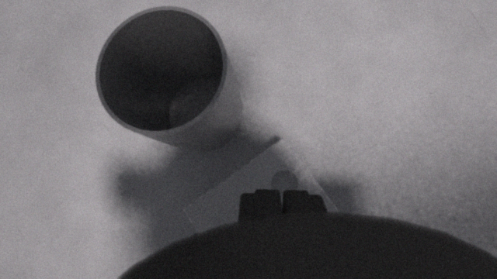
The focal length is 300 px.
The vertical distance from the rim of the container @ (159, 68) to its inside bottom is 6.3 cm.
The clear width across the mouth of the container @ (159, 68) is 4.6 cm.
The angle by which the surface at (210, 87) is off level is 0°.
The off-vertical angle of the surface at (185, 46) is 2°.
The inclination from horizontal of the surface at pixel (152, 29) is 90°.
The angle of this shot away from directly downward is 11°.
